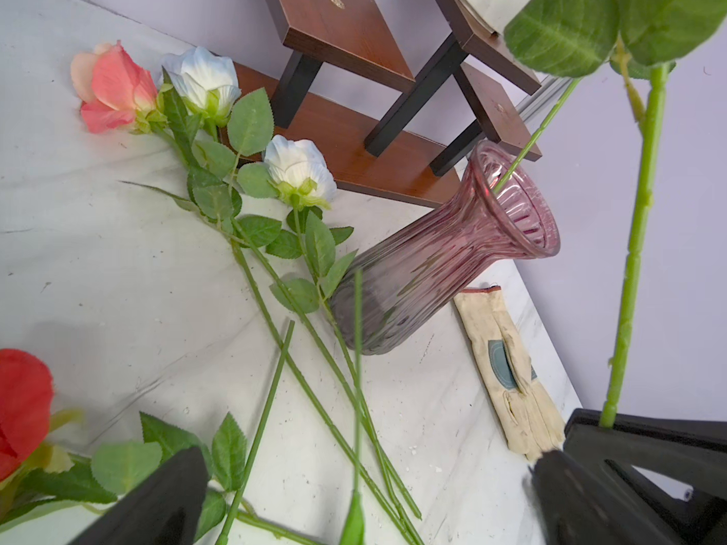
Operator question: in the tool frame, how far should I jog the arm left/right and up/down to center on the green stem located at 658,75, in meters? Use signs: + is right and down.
(0.075, -0.091)
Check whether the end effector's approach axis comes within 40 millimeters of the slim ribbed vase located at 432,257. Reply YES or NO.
NO
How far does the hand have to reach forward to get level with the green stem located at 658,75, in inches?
1.6
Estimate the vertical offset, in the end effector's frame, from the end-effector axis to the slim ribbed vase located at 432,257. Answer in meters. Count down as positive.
0.030
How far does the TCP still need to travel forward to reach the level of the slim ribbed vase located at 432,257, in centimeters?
19.8
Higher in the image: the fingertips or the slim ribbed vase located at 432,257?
the slim ribbed vase located at 432,257
